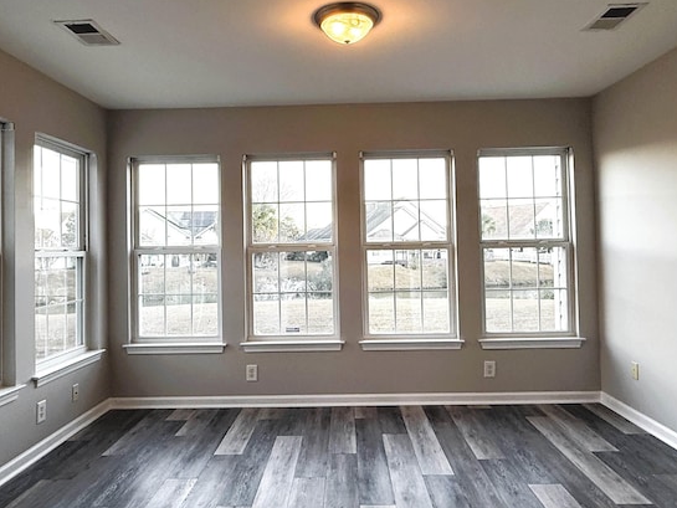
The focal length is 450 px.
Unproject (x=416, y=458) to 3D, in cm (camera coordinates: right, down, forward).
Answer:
(49, 128, 286)

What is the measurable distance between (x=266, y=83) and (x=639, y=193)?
2811 millimetres

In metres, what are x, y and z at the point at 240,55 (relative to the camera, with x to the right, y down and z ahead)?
(-0.62, -1.25, 2.80)

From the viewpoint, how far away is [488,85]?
342 cm

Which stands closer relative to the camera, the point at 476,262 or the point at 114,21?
the point at 114,21

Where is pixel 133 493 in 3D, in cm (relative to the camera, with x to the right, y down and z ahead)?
(-112, 131, 250)

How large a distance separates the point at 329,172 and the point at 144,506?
2.68 m

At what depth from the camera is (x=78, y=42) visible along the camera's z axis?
2.61m

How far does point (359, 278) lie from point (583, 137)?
2.22 m

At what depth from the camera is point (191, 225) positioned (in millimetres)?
3911

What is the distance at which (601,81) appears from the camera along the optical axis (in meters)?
3.39

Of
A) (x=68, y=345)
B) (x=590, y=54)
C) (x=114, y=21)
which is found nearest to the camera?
(x=114, y=21)

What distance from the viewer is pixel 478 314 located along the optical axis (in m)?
3.81

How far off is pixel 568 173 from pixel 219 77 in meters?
2.94

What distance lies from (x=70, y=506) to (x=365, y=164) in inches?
119

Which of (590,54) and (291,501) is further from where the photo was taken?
(590,54)

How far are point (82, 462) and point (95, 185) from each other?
208cm

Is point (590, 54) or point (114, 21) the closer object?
point (114, 21)

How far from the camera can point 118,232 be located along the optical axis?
3851 mm

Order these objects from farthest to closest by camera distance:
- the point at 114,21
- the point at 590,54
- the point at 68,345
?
the point at 68,345 > the point at 590,54 > the point at 114,21

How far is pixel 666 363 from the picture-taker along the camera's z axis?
3.05m

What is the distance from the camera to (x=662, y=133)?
2985 millimetres

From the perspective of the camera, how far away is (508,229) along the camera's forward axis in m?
3.88
